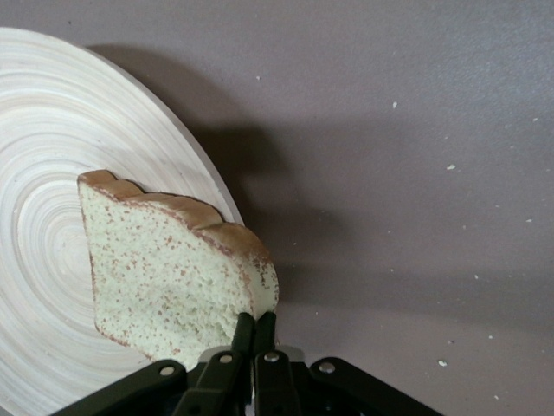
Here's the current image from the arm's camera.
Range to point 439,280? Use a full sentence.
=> Point 439,280 has a depth from the camera of 18.9cm.
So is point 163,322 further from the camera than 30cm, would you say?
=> no
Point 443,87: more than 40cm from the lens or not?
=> no
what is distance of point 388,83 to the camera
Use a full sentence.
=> The distance from the camera to point 388,83 is 17.0cm.
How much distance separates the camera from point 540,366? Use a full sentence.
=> Measured from the camera, point 540,366 is 18.5cm away.
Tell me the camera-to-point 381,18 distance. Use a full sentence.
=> Relative to the camera, point 381,18 sits at a depth of 16.3cm.
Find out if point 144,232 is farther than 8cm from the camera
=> yes
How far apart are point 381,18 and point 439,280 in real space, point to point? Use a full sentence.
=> The distance from point 381,18 to point 439,280 is 14.2cm.
